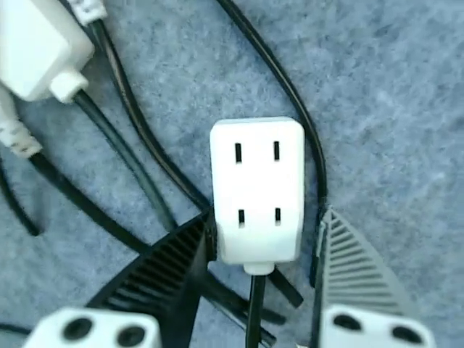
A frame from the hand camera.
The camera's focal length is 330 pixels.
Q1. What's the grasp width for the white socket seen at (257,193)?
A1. 1.2 inches

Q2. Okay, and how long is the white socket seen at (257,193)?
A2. 2.3 inches

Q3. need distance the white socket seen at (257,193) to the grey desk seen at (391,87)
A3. 2.2 inches

